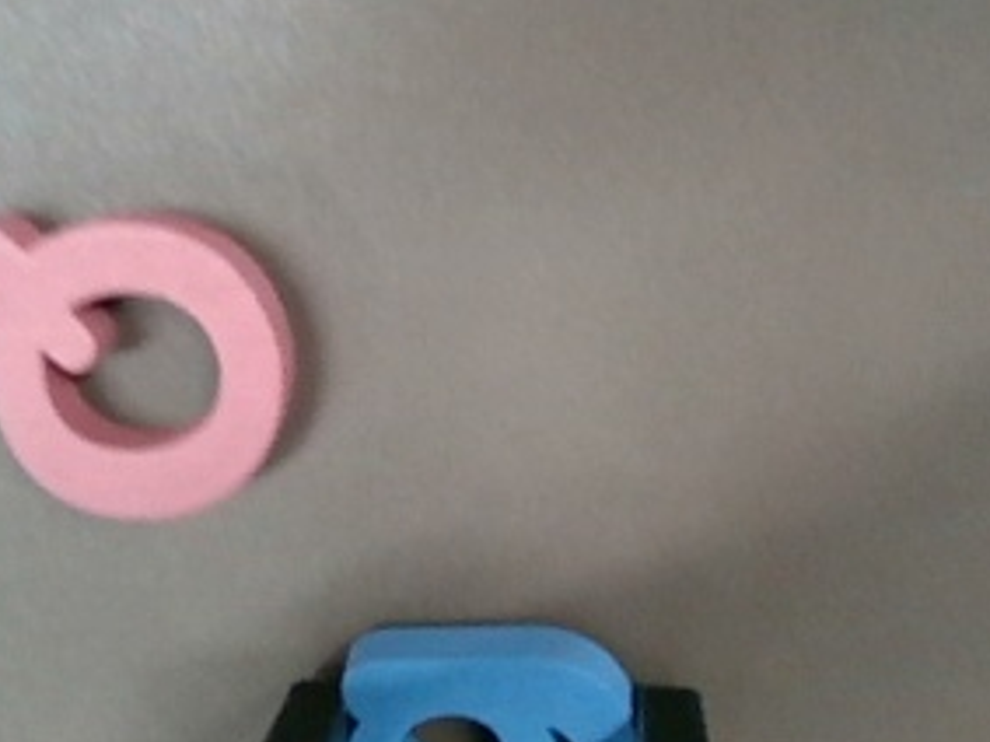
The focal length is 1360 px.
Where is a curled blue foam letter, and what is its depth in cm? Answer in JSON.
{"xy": [547, 694], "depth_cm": 14.7}
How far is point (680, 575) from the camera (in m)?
0.15
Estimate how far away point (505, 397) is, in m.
0.15
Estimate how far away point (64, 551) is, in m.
0.15
